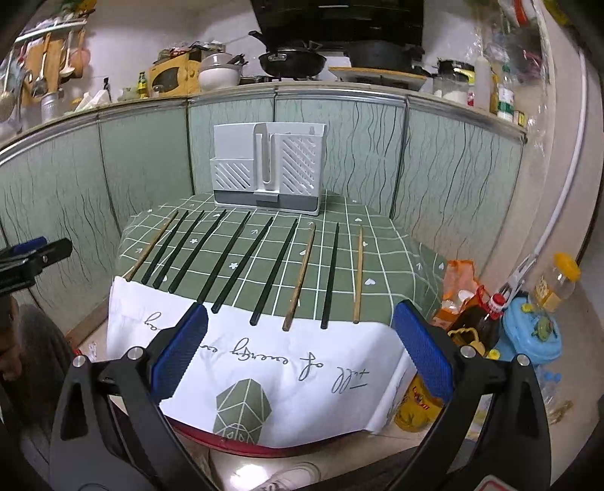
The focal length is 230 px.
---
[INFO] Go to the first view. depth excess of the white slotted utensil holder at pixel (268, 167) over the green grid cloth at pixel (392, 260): 3.9 inches.
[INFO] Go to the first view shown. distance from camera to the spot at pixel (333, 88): 24.7 inches.
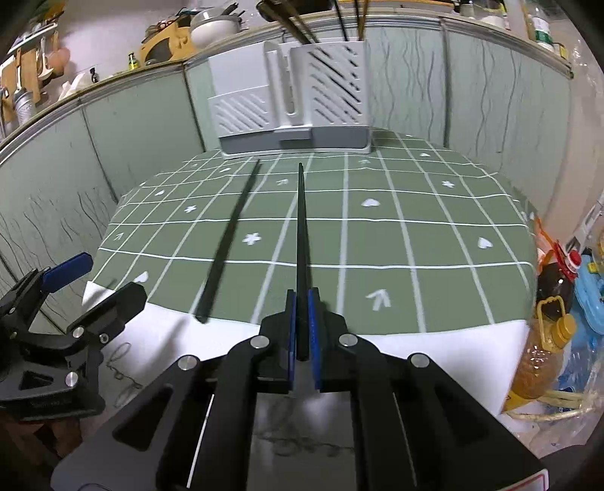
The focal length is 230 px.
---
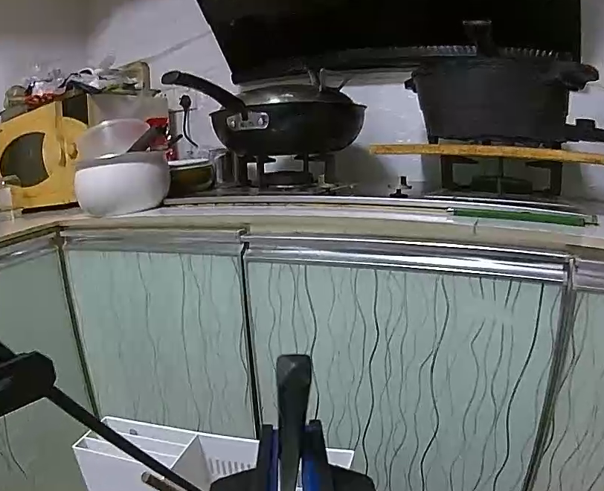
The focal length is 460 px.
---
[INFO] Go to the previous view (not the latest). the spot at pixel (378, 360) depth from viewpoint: 2.6 inches.
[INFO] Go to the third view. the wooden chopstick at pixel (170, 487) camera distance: 9.5 inches.
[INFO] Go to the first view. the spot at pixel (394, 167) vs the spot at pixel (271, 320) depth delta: 16.9 inches.
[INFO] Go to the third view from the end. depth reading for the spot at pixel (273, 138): 16.3 inches.
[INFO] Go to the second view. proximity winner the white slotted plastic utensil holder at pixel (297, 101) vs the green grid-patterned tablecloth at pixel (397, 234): The green grid-patterned tablecloth.
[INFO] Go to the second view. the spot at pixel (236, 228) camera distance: 7.9 inches.
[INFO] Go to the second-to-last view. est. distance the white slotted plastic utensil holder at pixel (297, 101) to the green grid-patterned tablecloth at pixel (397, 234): 9.1 inches.
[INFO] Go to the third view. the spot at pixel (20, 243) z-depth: 30.6 inches.
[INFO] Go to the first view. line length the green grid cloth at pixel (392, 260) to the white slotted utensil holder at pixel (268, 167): 11.6 inches.
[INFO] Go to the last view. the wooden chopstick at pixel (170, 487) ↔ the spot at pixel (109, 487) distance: 5.6 inches.
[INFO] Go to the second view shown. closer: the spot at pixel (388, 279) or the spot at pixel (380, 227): The spot at pixel (388, 279).
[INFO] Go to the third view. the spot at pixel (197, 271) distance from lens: 28.1 inches.
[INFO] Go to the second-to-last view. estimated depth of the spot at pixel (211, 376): 2.6 inches.
